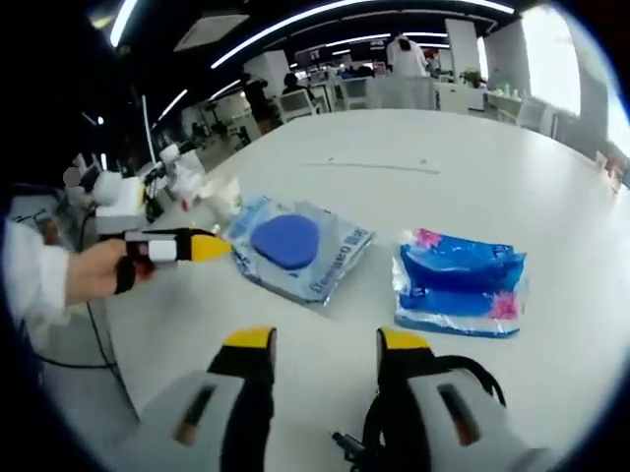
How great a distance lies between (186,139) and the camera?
163.11 inches

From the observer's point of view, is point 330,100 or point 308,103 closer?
point 308,103

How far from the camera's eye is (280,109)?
7.996 feet

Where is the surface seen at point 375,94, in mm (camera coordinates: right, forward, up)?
(313, 1007, 883)

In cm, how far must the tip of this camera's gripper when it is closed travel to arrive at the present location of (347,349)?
5.0

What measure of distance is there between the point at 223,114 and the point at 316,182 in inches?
223.43

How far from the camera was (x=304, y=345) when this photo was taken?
0.168 m

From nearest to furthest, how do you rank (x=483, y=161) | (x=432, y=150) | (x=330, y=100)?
(x=483, y=161), (x=432, y=150), (x=330, y=100)

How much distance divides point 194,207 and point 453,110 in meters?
2.999

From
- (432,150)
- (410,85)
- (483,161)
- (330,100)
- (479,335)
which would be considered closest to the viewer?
(479,335)

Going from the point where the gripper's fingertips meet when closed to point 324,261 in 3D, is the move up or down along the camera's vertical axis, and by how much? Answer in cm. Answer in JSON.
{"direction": "up", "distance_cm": 3.2}

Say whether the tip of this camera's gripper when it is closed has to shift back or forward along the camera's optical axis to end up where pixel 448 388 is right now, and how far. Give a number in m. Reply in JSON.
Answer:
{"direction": "back", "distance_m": 0.078}

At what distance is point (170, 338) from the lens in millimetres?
195

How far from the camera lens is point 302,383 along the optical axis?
0.469 ft

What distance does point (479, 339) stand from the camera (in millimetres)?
125

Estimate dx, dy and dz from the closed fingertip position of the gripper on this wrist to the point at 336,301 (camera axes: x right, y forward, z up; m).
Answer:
(0.000, 0.067, -0.005)

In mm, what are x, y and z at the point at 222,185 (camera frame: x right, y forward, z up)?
(-163, 296, 87)

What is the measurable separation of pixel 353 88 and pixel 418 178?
2488 mm

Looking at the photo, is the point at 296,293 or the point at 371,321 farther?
the point at 296,293

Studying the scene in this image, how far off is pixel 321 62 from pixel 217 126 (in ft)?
11.231

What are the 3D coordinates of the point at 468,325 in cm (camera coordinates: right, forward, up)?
(12.5, 13.6, -7.6)

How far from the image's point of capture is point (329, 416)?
11.7 cm

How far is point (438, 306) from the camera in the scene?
6.20 inches

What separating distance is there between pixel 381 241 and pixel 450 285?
9.8cm

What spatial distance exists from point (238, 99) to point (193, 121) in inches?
53.51

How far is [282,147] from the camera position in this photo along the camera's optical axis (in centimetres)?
61.9

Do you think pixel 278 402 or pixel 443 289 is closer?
pixel 278 402
